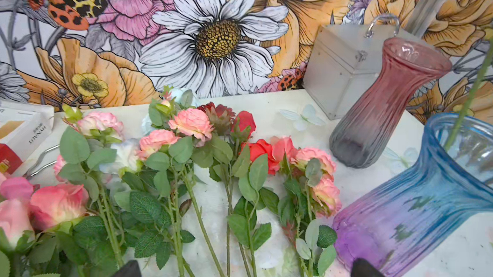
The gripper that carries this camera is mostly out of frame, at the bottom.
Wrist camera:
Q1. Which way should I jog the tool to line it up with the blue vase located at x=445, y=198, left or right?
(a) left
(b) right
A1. b

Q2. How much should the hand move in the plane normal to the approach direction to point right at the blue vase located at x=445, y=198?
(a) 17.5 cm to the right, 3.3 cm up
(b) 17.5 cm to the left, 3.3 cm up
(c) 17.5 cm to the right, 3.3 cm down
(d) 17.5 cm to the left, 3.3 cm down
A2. c

